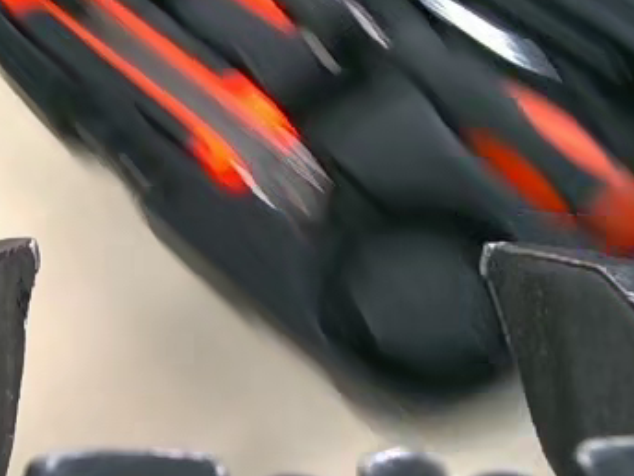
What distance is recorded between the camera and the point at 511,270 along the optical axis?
0.102 meters

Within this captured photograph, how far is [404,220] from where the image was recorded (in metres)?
0.207

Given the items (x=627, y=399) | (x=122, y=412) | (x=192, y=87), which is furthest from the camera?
(x=192, y=87)

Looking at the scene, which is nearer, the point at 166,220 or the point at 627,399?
the point at 627,399

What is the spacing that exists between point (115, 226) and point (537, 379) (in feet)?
0.482

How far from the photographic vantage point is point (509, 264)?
0.102 meters

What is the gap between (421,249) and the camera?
0.203 m

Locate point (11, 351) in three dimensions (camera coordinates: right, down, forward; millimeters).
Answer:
(-38, 14, 87)

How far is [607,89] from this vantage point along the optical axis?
0.780ft

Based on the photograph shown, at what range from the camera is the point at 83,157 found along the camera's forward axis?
224 mm

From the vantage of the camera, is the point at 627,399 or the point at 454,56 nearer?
the point at 627,399

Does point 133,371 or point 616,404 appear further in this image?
point 133,371

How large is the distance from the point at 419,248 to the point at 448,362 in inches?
1.32

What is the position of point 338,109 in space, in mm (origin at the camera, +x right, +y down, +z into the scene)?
(6, -39, 225)

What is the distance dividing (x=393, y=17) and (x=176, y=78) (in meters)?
0.073

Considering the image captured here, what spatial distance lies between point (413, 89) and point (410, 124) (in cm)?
1.4

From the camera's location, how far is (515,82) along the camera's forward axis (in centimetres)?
23.6

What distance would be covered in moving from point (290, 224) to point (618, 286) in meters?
0.126

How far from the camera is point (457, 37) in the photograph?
0.242 metres

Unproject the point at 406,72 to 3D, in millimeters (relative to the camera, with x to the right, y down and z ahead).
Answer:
(27, -50, 230)

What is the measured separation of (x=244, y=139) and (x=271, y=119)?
0.012 meters

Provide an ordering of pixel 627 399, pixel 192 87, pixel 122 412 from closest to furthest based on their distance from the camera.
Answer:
pixel 627 399, pixel 122 412, pixel 192 87

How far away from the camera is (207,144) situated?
20.8cm
